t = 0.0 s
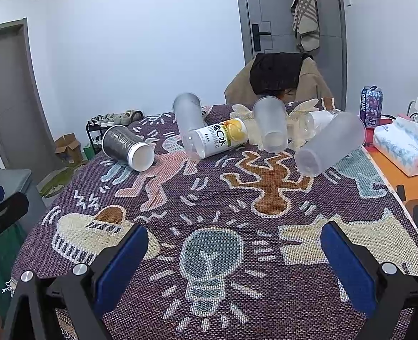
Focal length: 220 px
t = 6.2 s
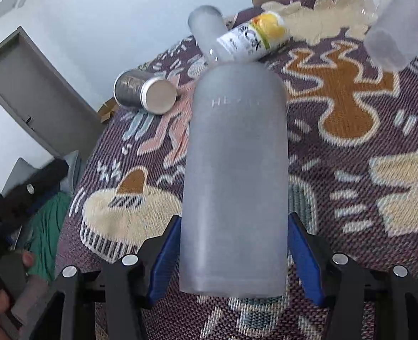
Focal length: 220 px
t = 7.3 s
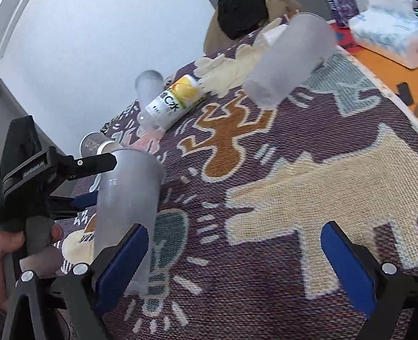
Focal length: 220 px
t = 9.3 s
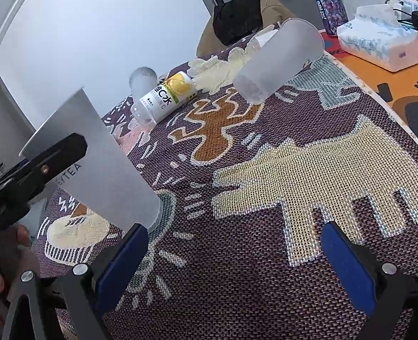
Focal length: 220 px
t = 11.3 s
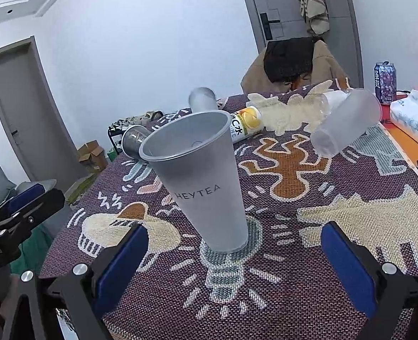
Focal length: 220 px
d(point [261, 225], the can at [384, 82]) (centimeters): 49.1
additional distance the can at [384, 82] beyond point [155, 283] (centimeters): 14.7
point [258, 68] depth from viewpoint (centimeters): 107.3
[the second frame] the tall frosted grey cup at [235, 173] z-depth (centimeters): 10.6
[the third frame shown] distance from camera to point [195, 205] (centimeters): 23.4
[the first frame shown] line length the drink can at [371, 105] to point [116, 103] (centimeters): 218.8
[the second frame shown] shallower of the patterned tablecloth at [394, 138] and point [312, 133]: patterned tablecloth at [394, 138]
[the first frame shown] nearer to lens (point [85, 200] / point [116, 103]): point [85, 200]
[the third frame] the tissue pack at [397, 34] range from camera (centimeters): 15.6
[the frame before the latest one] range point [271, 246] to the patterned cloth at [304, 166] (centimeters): 7.6
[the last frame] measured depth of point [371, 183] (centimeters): 24.9
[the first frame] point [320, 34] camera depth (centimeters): 136.8
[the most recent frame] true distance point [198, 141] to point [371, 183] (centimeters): 24.8
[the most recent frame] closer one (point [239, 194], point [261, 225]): point [239, 194]
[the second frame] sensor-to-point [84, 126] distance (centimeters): 244.8
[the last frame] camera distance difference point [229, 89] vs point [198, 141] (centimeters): 161.7
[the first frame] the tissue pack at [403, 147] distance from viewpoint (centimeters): 29.2
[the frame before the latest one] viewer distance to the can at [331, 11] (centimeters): 32.9
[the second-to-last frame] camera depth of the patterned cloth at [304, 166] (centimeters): 17.8
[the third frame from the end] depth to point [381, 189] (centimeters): 12.5
